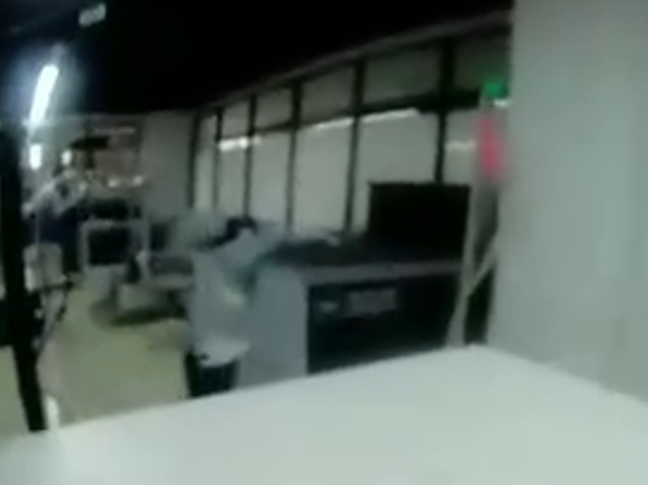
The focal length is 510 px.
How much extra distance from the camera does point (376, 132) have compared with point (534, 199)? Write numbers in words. one hundred eighty-six centimetres
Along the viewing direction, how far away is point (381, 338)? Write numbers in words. two hundred thirty-six centimetres
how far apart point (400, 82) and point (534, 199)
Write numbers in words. two hundred three centimetres
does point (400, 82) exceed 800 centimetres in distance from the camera no
